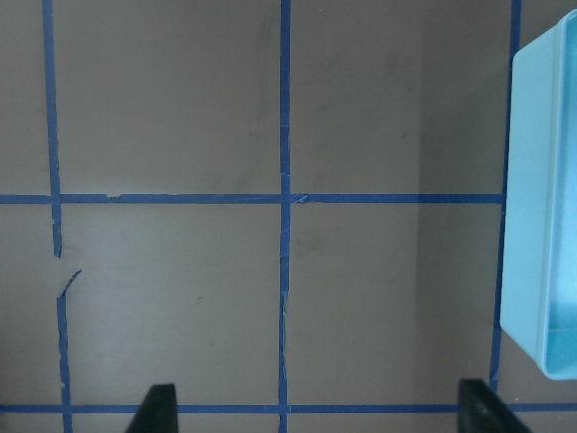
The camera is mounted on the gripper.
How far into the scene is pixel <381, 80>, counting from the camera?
~48.4 centimetres
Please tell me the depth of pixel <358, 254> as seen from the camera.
~50.4 centimetres
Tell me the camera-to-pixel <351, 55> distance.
~48.0 centimetres
